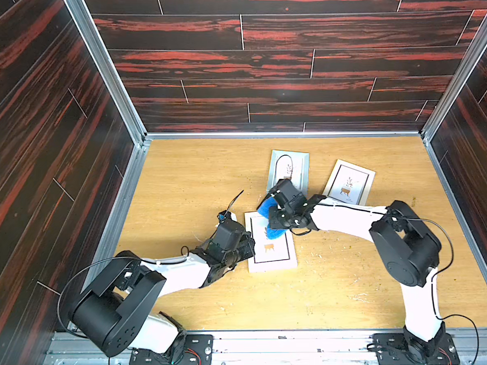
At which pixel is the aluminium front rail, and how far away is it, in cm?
(256, 357), 75.1 cm
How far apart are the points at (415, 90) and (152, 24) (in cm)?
91.3
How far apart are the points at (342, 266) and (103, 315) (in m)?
0.650
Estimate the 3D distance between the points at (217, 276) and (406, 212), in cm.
42.9
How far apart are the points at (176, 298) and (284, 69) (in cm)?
77.8
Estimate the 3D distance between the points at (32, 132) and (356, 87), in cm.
96.8
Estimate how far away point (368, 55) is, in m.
0.974
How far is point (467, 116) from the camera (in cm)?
101.7
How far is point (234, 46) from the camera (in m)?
0.947
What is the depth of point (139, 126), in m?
1.219
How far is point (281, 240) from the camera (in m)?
0.926
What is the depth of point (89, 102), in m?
0.931
